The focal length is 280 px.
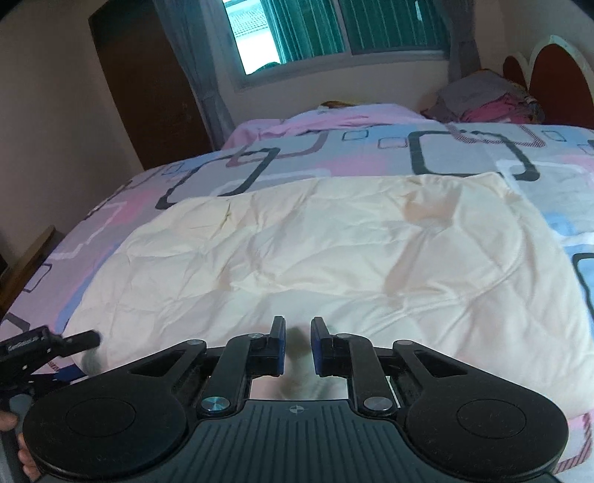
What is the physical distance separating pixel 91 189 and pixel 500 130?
2.571m

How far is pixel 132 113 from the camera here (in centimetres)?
185.0

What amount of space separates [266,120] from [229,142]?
21.6 cm

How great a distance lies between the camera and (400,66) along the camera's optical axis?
4.749 ft

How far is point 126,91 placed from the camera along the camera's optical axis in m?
1.707

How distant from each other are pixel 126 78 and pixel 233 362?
2593mm

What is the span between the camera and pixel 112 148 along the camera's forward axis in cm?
193.2

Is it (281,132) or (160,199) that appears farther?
(281,132)

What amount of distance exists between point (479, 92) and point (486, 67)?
0.528 metres

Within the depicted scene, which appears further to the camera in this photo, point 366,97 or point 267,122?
point 366,97

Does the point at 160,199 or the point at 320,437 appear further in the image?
the point at 160,199

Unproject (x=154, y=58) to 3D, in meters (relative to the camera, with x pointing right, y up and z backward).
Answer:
(-1.099, 1.522, -1.505)

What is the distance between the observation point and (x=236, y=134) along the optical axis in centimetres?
123.4

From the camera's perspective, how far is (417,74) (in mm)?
1450

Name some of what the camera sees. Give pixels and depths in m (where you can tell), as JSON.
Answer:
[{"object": "large cream quilted cloth", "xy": [334, 253]}, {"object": "patterned bedspread", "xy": [334, 159], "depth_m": 0.547}, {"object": "window", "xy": [334, 26]}]

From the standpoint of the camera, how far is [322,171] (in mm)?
516

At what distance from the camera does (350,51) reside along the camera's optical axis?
1482 mm

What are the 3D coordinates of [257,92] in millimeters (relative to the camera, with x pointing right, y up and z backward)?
(-289, 1195, -1742)
